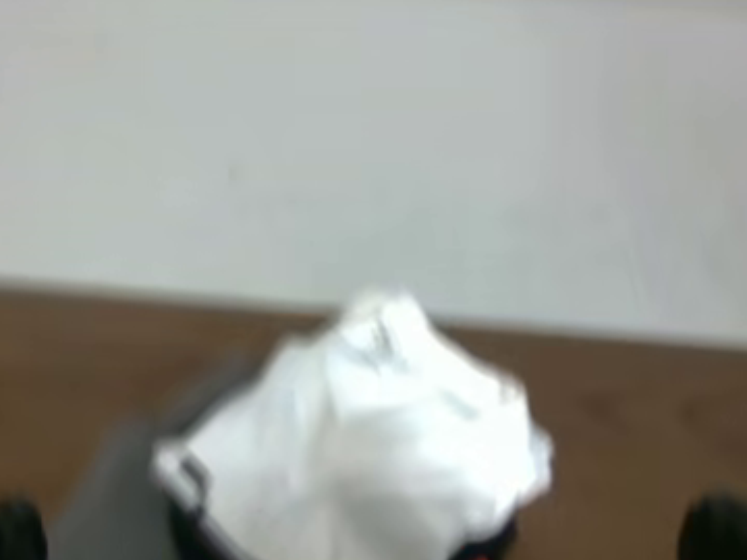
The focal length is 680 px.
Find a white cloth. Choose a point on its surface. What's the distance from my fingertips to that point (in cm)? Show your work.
Where the fingertips would meet: at (359, 527), depth ≈ 9.5 cm
White cloth: at (372, 461), depth ≈ 38.9 cm
Ahead = object depth - fingertip depth = 38.9 - 9.5 = 29.4 cm
Right of the fingertips ≈ 0.4 cm
Down from the fingertips ≈ 6.6 cm
Straight-line distance = sqrt(ahead^2 + right^2 + down^2) = sqrt(29.4^2 + 0.4^2 + 6.6^2) = 30.1 cm
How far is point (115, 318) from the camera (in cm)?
72.2
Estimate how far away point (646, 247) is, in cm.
66.3
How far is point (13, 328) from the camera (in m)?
0.70
